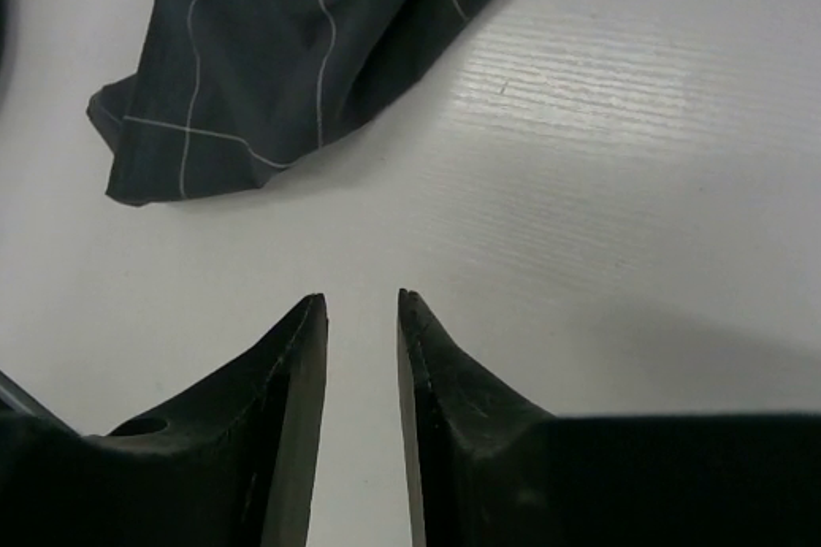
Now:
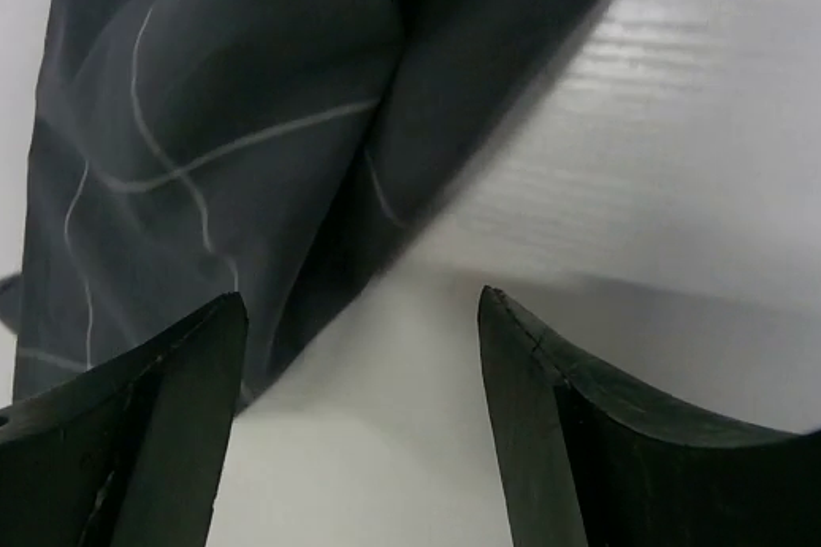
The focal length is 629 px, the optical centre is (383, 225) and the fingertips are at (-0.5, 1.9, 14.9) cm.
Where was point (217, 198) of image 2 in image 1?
out of view
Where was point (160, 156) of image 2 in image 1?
out of view
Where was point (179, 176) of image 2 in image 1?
out of view
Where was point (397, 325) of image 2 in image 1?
[448, 104]
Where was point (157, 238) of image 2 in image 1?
out of view
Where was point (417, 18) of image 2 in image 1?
out of view
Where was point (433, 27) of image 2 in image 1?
out of view
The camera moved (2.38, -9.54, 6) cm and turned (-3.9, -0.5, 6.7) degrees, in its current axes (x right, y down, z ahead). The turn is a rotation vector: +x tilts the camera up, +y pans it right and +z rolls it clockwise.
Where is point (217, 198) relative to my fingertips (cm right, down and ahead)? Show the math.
Match in image 1: out of view, so can't triangulate
Depth ~ 17.0 cm
Right of the camera = (x - centre x) * depth / focal length = (217 - 383) * 17.0 / 629 = -4.5 cm
Down from the camera = (y - centre y) * depth / focal length = (198 - 225) * 17.0 / 629 = -0.7 cm
From the fingertips = (right, down, depth) - fingertips = (-4.5, -0.7, 17.0) - (-0.5, 1.9, 14.9) = (-4.0, -2.6, 2.1) cm
Between the fingers? no
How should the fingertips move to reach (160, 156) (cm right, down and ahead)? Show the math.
Match in image 1: out of view, so can't triangulate
Depth ~ 16.1 cm
Right of the camera = (x - centre x) * depth / focal length = (160 - 383) * 16.1 / 629 = -5.7 cm
Down from the camera = (y - centre y) * depth / focal length = (156 - 225) * 16.1 / 629 = -1.8 cm
From the fingertips = (right, down, depth) - fingertips = (-5.7, -1.8, 16.1) - (-0.5, 1.9, 14.9) = (-5.2, -3.7, 1.2) cm
Between the fingers? no
